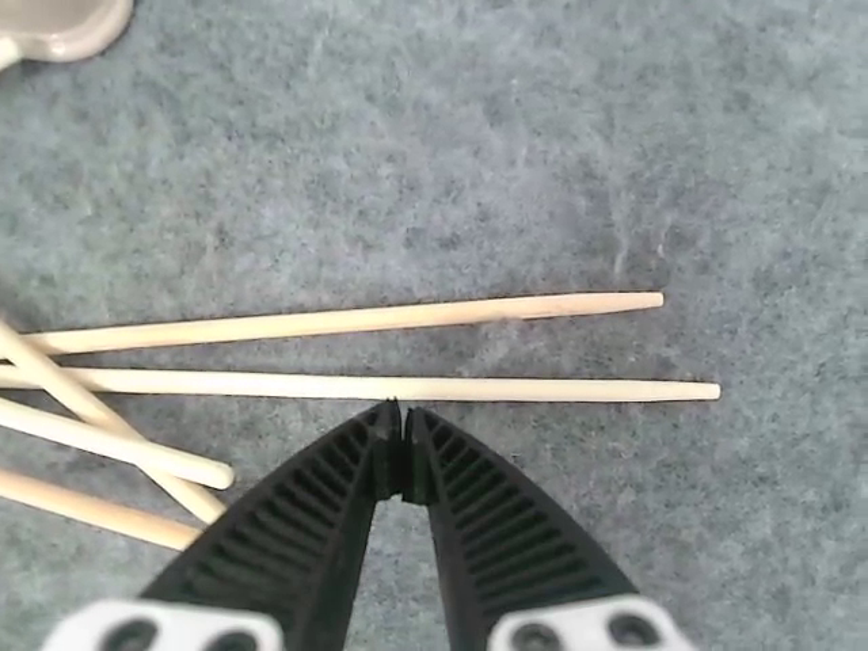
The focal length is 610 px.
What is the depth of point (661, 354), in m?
0.16
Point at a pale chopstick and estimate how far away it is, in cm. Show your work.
Pixel: (369, 319)
Edge pixels: (35, 344), (662, 298)
Apparent size = sqrt((662 - 35)^2 + (344 - 298)^2) = 629 px
Physical size ≈ 15.7 cm
Depth = focal length * physical size / apparent size = 610 * 15.7 / 629 = 15.2 cm
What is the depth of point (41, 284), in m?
0.15
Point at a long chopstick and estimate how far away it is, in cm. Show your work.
Pixel: (122, 380)
Edge pixels: (76, 380), (719, 394)
Apparent size = sqrt((719 - 76)^2 + (394 - 380)^2) = 643 px
Physical size ≈ 16.0 cm
Depth = focal length * physical size / apparent size = 610 * 16.0 / 643 = 15.2 cm
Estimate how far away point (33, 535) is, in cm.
14.7
